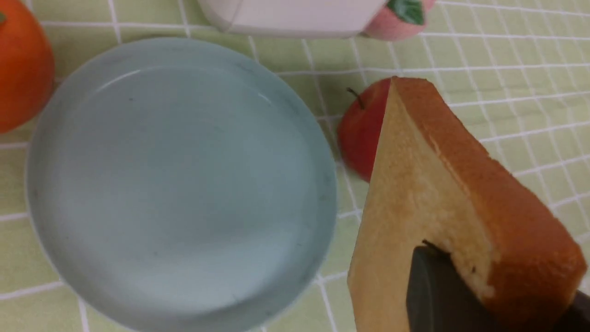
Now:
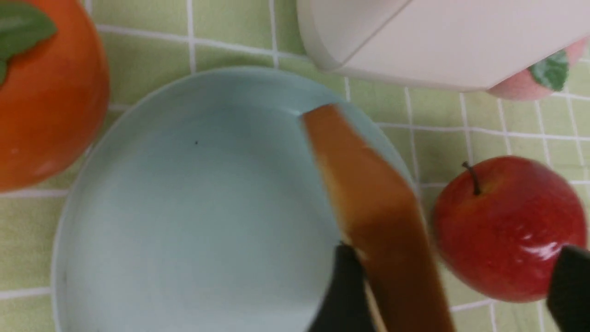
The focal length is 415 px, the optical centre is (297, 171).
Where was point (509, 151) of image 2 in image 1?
hidden
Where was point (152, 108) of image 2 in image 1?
[89, 74]
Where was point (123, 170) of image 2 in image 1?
[74, 122]
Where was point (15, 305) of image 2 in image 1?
[9, 227]
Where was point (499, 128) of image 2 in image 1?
[392, 66]
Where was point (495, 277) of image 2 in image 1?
hidden
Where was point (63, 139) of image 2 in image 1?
[23, 93]
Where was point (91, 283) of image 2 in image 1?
[63, 204]
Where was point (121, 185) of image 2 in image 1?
[75, 134]
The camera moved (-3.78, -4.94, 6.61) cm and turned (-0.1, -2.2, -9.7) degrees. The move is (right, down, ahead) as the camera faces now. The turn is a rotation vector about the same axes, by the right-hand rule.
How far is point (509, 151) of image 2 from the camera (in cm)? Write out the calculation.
In image 1: hidden, so can't triangulate
Depth ~ 33.6 cm
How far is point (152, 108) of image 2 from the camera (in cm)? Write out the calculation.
In image 1: (89, 74)
Lens distortion: small
Without the rotation = (89, 74) rotated by (0.1, 2.2, 9.7) degrees = (127, 43)
Shift in y = 43 - 108 = -65 px
Pixels from centre = 43 - 171 = -128 px
Depth = (focal length * move down - pixels from centre * move ahead) / shift = (415 * (-4.94) - (-128) * 6.61) / (-65) = (-2050.1 - (-846.08)) / (-65) = -1204.02 / (-65) = 18.5 cm
